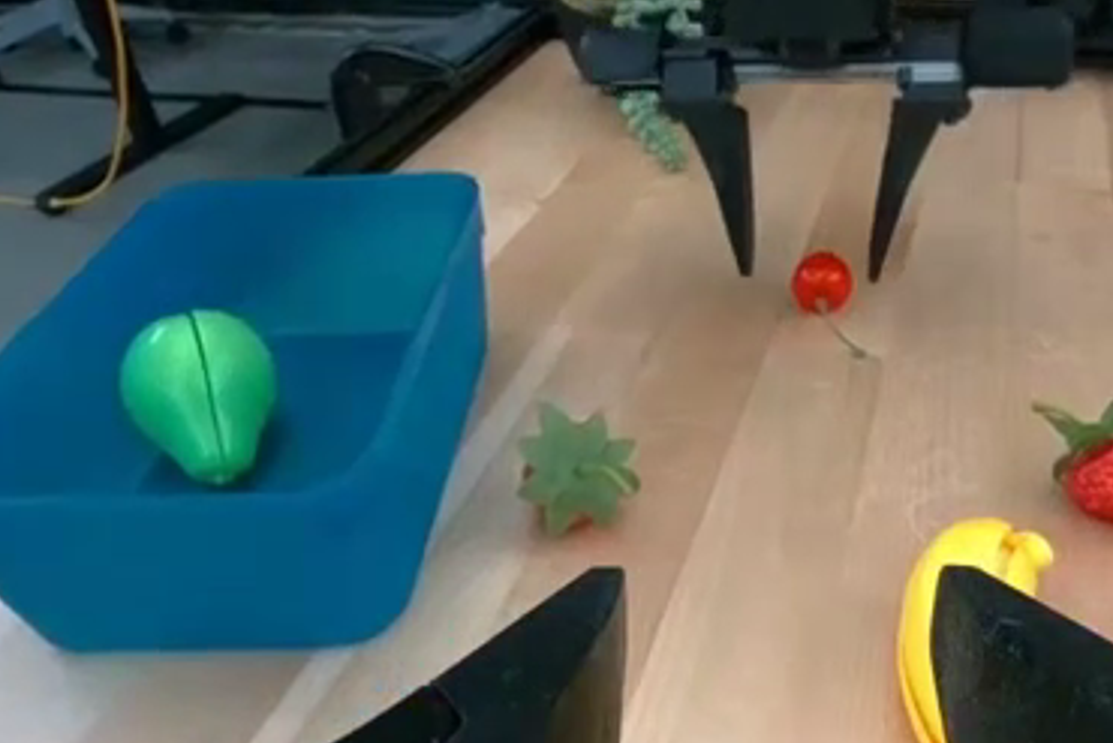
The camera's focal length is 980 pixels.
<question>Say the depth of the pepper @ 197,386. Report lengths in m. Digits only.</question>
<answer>0.317</answer>
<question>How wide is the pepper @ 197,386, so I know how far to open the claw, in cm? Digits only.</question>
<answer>5.0</answer>
